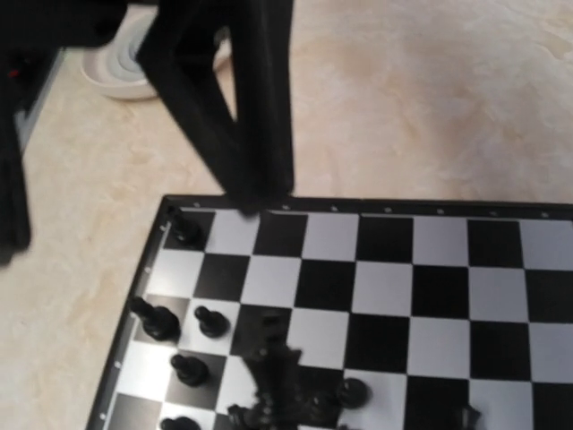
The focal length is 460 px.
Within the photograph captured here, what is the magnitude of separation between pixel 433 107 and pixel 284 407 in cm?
30.0

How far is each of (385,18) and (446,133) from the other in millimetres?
160

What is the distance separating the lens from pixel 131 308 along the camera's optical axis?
0.790 ft

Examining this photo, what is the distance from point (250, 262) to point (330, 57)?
215mm

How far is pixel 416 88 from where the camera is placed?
352 mm

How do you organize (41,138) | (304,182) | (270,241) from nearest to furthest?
(270,241), (304,182), (41,138)

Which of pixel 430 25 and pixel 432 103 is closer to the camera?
pixel 432 103

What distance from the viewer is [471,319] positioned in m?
0.23

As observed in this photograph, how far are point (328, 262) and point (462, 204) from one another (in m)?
0.09

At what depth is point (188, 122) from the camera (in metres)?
0.12

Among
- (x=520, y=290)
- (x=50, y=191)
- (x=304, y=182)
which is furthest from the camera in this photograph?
(x=50, y=191)

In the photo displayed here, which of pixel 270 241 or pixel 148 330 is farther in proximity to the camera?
pixel 270 241

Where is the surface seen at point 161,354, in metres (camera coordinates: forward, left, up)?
(0.254, 0.070, -0.081)

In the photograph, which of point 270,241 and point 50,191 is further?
point 50,191

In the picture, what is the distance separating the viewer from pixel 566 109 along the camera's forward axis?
1.013ft

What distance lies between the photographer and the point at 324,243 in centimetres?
27.3

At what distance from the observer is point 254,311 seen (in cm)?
25.7

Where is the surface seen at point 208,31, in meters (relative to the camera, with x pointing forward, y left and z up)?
(0.125, 0.021, 0.053)

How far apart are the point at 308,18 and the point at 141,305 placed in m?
0.33

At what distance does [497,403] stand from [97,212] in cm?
30.9

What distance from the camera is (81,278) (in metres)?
0.32

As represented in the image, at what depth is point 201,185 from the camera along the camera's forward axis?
34.2cm

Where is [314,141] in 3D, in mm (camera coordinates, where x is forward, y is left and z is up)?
(341, -25, 55)
